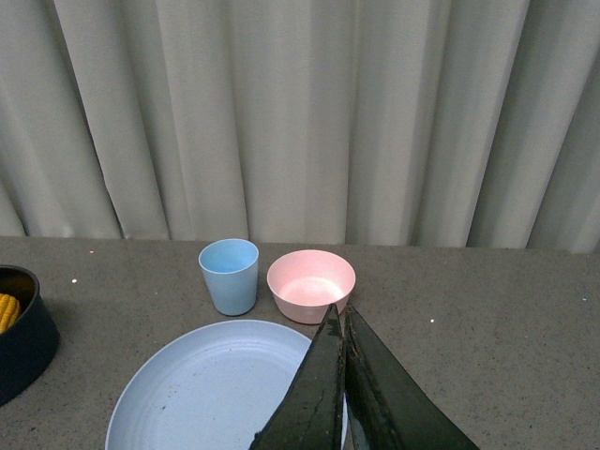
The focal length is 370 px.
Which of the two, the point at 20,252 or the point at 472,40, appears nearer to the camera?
the point at 472,40

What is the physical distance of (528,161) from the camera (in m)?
0.567

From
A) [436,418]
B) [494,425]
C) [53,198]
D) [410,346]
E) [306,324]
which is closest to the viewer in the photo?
[436,418]

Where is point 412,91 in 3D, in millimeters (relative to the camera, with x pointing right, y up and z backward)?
(154, 191, -514)

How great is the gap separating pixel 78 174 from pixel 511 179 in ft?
2.281

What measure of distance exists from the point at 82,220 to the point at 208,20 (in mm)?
406

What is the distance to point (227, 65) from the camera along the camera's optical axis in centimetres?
50.9

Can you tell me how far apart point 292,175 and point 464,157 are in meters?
0.268

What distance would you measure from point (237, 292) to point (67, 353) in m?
0.217

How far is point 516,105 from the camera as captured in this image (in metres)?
0.548

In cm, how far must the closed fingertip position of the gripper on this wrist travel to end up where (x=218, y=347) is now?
36.8

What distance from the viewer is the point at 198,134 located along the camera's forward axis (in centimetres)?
54.5

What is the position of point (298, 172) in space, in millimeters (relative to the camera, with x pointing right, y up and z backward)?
(-3, 89, -579)

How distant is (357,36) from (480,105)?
0.199 m

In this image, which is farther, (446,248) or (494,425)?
(446,248)

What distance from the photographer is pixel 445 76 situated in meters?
0.541

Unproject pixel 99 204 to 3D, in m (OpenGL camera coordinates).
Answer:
(-0.341, 0.042, -0.631)

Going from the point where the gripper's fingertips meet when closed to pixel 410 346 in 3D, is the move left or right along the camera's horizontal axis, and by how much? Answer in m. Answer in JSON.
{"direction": "right", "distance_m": 0.126}

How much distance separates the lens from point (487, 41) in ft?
1.600

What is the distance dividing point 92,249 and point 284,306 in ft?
1.253

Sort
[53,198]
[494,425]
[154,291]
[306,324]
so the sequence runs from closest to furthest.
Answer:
1. [494,425]
2. [306,324]
3. [154,291]
4. [53,198]

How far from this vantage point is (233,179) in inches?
23.27

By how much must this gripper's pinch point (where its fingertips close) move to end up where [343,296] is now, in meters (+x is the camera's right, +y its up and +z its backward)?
(0.046, -0.062, -0.368)

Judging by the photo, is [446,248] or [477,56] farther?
[446,248]

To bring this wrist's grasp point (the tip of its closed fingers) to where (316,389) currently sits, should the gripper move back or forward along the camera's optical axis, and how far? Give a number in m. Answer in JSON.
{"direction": "back", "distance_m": 0.030}

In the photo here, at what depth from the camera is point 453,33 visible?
50.7cm

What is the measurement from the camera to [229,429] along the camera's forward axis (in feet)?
1.177
